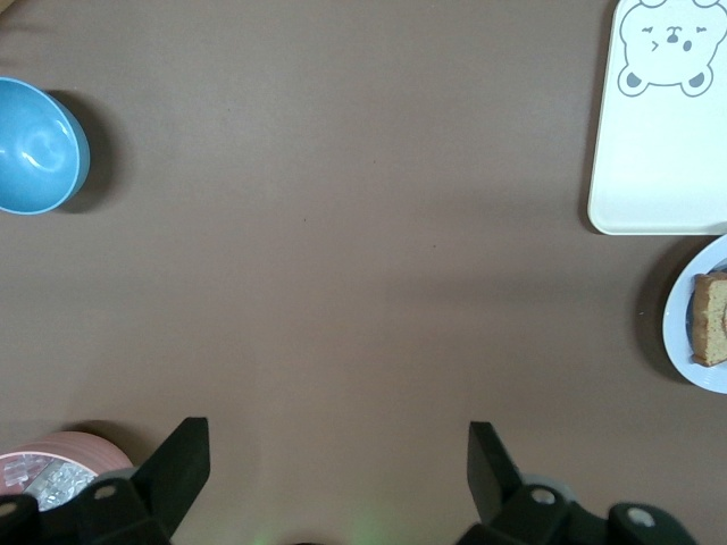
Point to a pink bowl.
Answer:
(69, 453)

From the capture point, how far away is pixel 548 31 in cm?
46.6

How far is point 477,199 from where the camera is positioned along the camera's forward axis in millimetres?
511

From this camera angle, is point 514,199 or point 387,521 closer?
point 514,199

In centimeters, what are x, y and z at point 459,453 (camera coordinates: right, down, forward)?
(12.6, 24.0, 59.9)

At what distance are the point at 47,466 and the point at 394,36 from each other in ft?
2.135

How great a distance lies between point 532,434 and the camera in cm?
59.2

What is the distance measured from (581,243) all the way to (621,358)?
0.167 metres

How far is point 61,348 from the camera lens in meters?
0.556

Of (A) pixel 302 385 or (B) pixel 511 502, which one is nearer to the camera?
(B) pixel 511 502

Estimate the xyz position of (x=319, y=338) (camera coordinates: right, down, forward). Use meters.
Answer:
(-0.059, 0.077, 0.555)

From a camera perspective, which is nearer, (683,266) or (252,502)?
(683,266)

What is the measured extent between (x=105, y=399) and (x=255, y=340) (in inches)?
8.67

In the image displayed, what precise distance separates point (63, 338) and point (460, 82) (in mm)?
572

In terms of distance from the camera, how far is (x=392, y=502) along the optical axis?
619mm

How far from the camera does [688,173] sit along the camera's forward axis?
50.4cm

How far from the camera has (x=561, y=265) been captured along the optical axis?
533 mm

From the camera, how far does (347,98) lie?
0.482 meters
